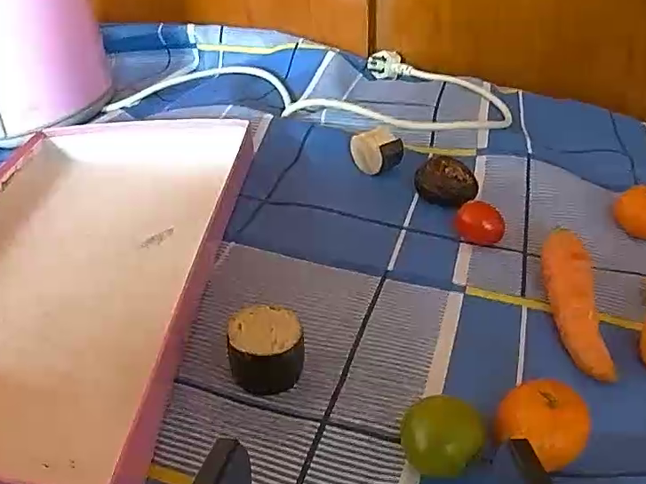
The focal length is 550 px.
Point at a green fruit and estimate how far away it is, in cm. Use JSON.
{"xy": [442, 434], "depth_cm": 20.0}
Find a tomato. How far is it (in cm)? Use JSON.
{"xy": [481, 223], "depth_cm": 32.4}
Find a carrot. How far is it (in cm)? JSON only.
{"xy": [576, 305], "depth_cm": 26.8}
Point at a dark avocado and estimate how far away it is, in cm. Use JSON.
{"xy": [447, 178], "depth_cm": 35.5}
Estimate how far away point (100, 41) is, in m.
0.448
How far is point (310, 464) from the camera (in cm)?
21.3
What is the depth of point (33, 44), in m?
0.378
